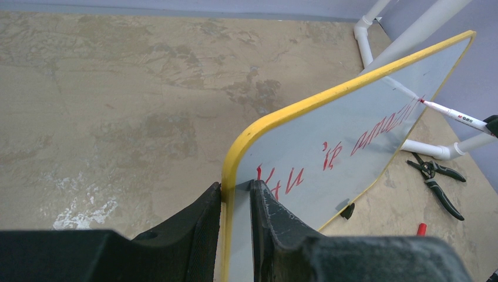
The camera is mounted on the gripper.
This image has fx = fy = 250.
How far do I shift left or right to line up with the whiteboard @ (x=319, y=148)? Roughly is fine.

Right 6cm.

Tell me the gap between the fingertips and the marker @ (x=469, y=120). Roughly is fine.

Roughly 30cm.

If we only count the gripper's forward direction, how far is the whiteboard from the fingertips? Roughly is fine.

Roughly 4cm.

